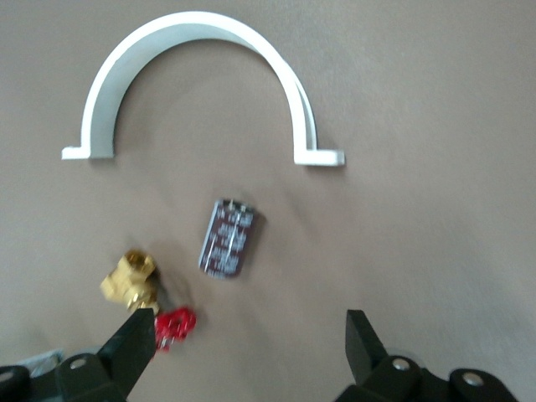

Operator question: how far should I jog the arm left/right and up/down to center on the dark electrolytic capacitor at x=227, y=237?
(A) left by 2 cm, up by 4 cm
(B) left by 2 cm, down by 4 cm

A

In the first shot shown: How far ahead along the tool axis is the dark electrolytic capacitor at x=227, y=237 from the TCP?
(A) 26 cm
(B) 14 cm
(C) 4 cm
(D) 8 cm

C

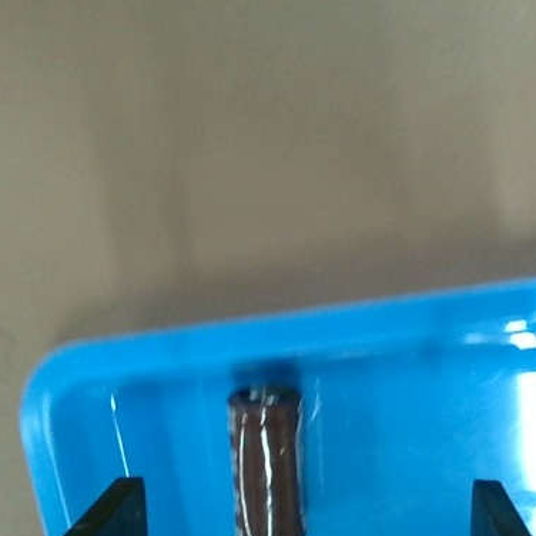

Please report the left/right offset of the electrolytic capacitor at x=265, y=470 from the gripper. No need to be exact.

Left by 2 cm.

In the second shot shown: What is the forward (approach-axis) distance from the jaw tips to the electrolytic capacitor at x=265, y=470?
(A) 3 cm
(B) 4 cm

B

